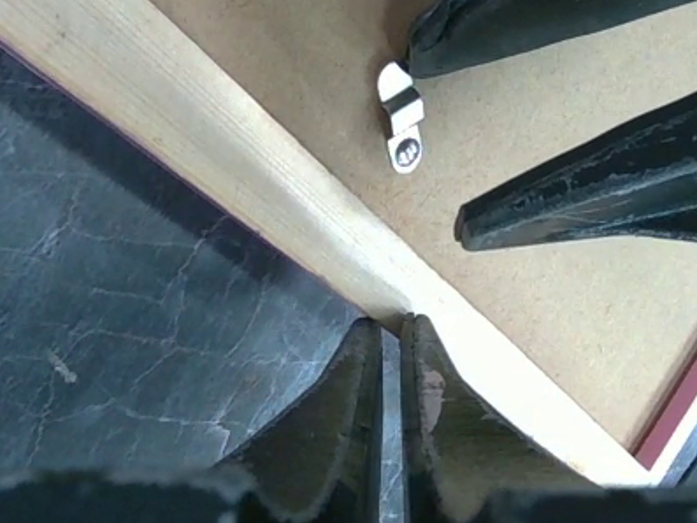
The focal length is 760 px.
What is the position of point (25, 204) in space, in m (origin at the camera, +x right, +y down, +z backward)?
(-0.047, -0.009, -0.115)

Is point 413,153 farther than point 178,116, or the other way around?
point 413,153

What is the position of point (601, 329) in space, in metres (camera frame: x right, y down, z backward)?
(0.075, 0.020, -0.220)

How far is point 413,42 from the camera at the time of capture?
12.7 centimetres

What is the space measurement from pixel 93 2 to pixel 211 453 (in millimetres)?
97

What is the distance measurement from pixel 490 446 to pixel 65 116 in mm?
77

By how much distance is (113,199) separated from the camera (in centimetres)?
12.3

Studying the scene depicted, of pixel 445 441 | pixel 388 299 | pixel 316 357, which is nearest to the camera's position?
pixel 445 441

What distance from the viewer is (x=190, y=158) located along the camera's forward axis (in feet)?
0.346

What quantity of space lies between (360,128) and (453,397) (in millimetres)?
57

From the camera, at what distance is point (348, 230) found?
129mm

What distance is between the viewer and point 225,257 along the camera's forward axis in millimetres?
140

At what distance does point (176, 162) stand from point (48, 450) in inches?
2.38

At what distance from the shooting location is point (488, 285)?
0.586 ft

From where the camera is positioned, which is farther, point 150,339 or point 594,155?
point 150,339

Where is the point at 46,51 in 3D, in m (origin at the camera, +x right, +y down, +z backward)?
(-0.035, -0.024, -0.089)

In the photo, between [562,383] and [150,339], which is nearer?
[150,339]

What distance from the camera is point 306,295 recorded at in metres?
0.156

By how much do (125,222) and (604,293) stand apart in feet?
0.465

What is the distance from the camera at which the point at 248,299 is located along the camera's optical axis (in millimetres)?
148

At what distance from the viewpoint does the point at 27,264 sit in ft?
0.389

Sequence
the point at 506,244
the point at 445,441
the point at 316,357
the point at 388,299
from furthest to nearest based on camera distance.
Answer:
the point at 316,357
the point at 388,299
the point at 506,244
the point at 445,441

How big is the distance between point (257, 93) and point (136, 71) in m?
0.027
